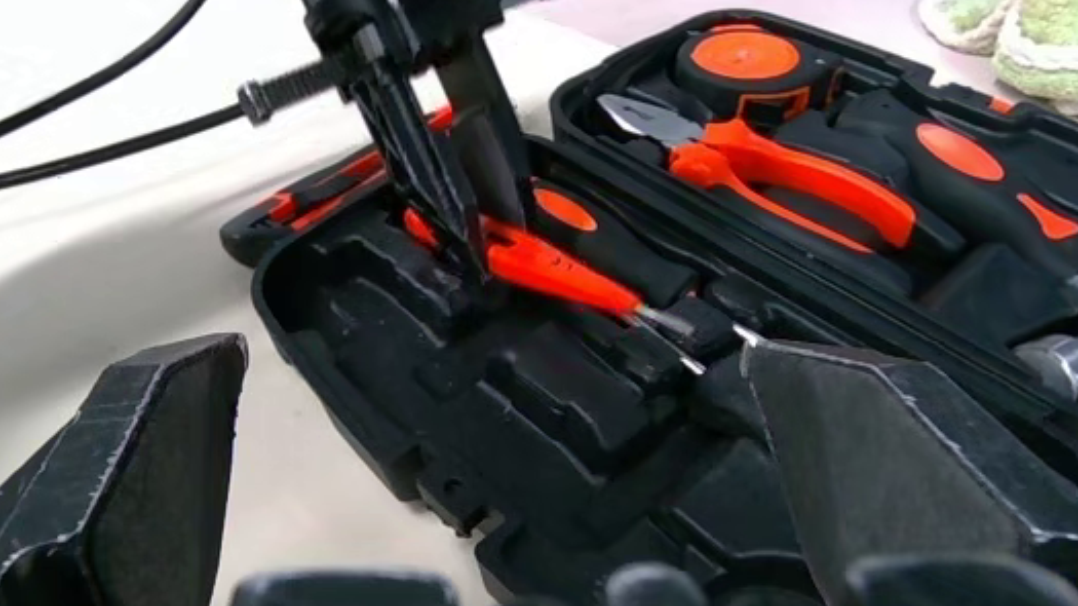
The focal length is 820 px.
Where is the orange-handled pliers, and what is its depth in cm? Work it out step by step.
Pixel: (779, 177)
Endpoints: (597, 101), (959, 253)
Apparent size = sqrt((959 - 597)**2 + (253 - 101)**2) = 393 px
True size ~ 14.7 cm
Distance from the camera = focal length * true size / apparent size = 820 * 14.7 / 393 = 30.7 cm
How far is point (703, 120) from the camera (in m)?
0.337
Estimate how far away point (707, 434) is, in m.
0.241
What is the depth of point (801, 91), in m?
0.332
